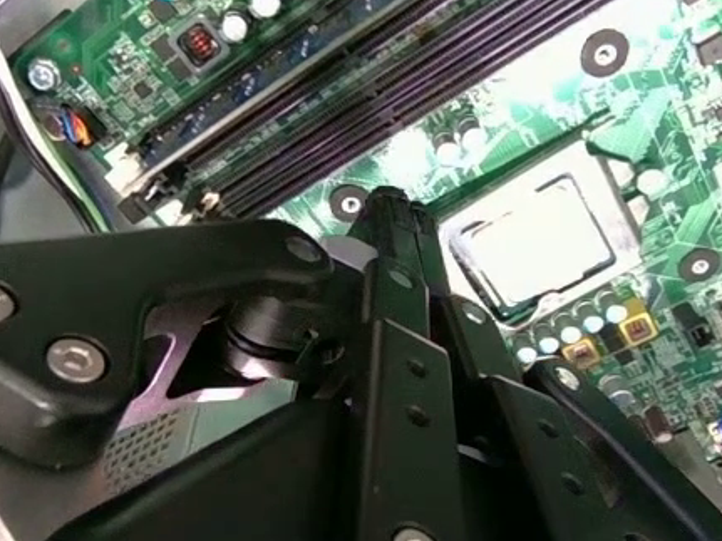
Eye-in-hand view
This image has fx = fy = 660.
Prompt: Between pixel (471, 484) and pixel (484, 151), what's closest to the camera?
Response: Pixel (471, 484).

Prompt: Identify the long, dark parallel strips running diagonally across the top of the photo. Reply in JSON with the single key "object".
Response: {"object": "memory slots"}

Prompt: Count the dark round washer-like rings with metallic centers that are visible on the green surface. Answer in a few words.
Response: Three rings

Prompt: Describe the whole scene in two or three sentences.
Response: A black robotic gripper reaches in from the bottom and left, over the inside of a computer. Beneath it is a green circuit board with a shiny square processor, long dark memory slots and many small components. Bright light glares off parts of the board, and some colored wires run along the left edge.

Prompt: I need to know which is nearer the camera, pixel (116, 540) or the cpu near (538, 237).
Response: Pixel (116, 540).

